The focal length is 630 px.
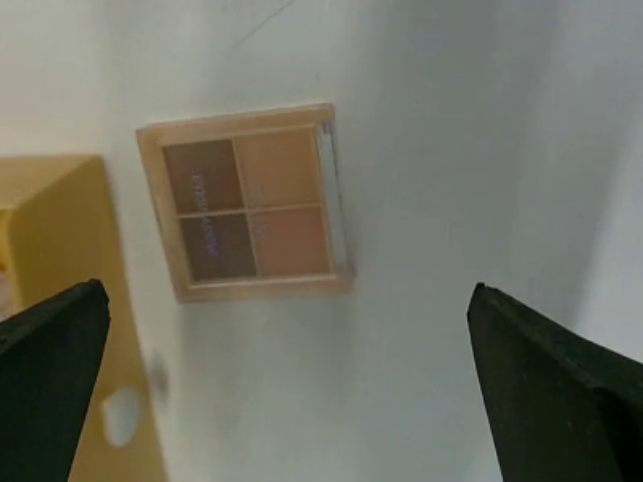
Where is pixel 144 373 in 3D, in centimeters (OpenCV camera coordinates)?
(-7.6, 5.6, 27.0)

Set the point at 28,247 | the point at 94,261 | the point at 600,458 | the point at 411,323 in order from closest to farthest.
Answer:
1. the point at 600,458
2. the point at 28,247
3. the point at 94,261
4. the point at 411,323

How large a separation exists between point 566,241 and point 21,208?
179mm

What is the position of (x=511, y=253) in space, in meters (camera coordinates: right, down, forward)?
(0.068, 0.005, 0.228)

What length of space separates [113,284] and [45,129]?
2.48 inches

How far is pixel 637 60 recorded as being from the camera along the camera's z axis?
19.6 cm

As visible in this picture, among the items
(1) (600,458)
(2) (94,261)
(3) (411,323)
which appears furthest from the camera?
(3) (411,323)

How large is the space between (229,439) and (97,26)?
17.9 centimetres

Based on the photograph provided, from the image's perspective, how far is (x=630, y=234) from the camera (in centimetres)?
21.9

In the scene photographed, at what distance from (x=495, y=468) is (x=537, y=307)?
79mm

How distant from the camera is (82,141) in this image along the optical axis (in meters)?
0.232

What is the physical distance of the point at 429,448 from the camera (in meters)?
0.269

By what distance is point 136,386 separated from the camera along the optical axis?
10.25 inches

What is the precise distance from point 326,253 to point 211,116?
6.5 centimetres

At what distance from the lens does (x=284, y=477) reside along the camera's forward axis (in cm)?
28.7

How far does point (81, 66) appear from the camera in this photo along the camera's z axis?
221 mm

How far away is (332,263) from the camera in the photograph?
0.238 metres

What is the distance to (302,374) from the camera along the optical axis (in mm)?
262

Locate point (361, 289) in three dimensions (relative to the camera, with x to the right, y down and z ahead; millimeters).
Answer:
(15, 18, 242)

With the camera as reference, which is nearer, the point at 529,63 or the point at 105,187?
the point at 529,63

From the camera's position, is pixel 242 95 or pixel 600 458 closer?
pixel 600 458

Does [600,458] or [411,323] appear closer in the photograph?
[600,458]

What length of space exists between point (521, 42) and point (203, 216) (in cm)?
12.6
